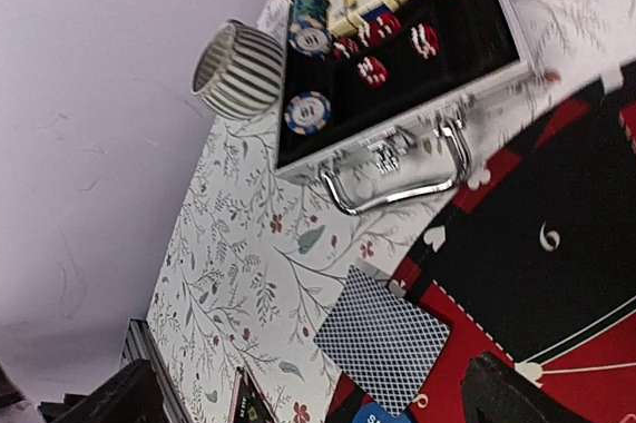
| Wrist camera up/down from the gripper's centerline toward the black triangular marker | down |
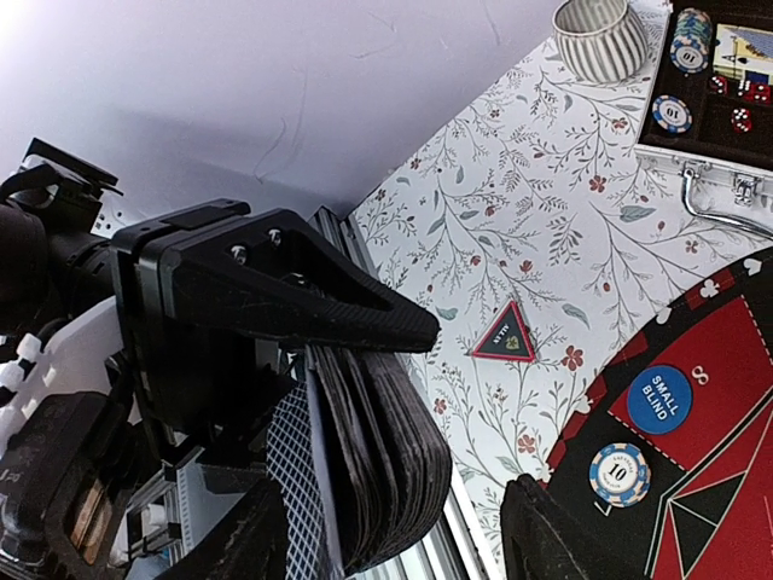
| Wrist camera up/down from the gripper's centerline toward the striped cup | up |
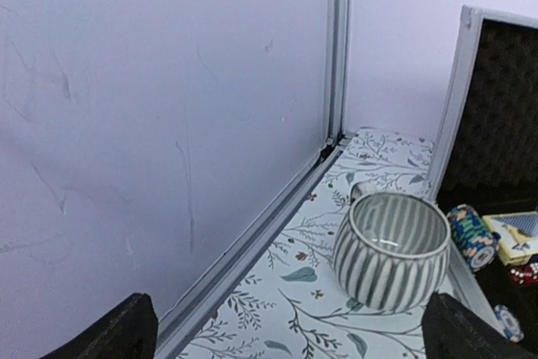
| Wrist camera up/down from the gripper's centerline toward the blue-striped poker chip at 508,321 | down |
